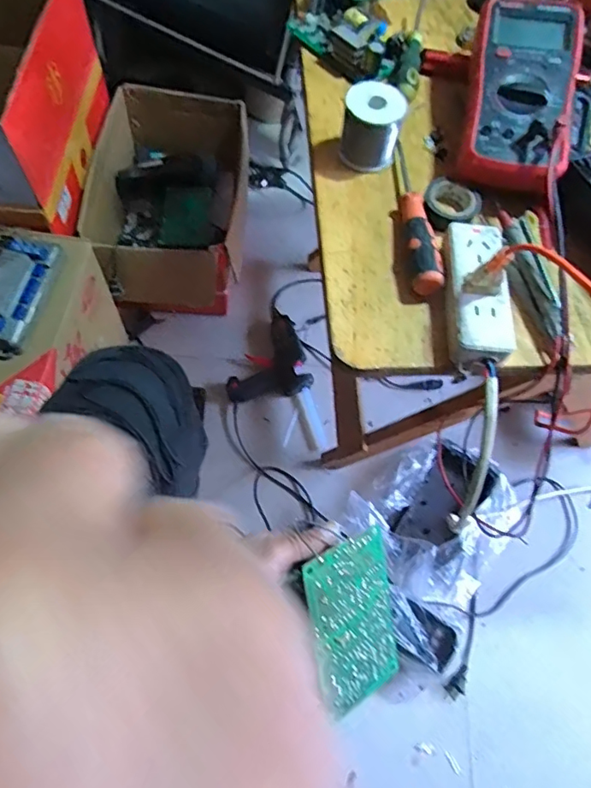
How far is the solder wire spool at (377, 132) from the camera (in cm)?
47.8
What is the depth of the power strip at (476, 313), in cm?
41.6
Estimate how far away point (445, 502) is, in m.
0.874
